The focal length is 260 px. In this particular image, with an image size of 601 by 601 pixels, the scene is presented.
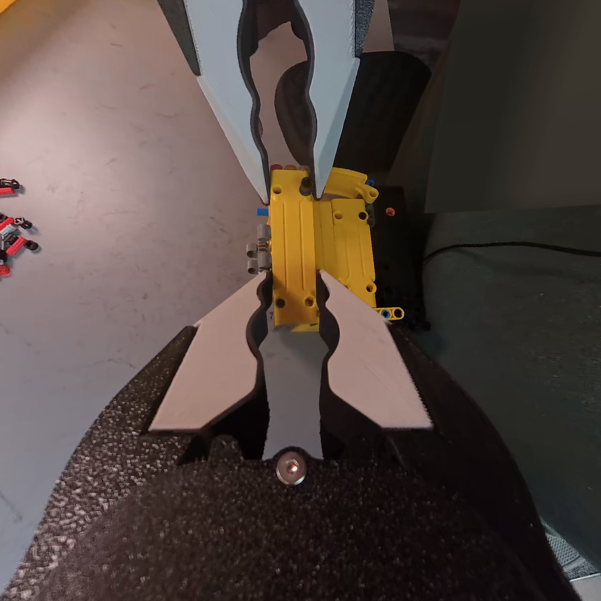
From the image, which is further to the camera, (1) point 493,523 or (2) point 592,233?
(2) point 592,233

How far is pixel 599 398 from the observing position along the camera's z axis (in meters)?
0.103

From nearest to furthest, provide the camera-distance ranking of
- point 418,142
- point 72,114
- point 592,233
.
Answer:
point 592,233 < point 418,142 < point 72,114

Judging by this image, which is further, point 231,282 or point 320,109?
point 231,282

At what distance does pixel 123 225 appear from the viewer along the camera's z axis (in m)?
0.224

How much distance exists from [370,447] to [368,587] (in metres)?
0.023

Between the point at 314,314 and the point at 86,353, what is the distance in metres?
0.185

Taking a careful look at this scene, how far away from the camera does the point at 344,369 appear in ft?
0.259

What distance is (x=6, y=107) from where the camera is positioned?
0.227m

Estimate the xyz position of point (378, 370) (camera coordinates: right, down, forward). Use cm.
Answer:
(2.3, 2.1, 7.9)

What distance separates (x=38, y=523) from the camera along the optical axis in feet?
0.569

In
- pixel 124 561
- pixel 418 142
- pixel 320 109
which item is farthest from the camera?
pixel 418 142

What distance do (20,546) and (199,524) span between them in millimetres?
246

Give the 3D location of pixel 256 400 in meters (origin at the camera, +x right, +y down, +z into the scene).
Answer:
(-0.012, 0.027, 0.070)

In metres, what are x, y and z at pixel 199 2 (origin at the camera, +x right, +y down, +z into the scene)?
(-0.041, -0.120, 0.106)

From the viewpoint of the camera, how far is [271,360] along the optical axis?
8.74 inches

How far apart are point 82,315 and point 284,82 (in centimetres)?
27.7

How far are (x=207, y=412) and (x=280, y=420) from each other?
0.538 feet

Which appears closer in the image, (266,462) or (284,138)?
(266,462)

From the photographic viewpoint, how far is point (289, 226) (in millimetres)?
148

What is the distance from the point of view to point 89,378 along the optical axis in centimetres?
19.8

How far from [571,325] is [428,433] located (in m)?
0.090

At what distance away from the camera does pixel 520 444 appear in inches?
5.15
